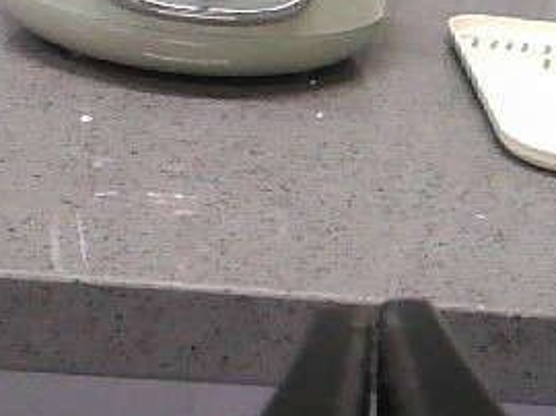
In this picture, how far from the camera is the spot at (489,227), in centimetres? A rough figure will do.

approximately 45 cm

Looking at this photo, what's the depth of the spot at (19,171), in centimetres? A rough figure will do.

approximately 45 cm

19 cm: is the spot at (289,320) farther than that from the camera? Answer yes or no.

yes

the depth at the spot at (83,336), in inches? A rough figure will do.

approximately 15 in

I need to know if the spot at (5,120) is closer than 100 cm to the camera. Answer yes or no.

yes

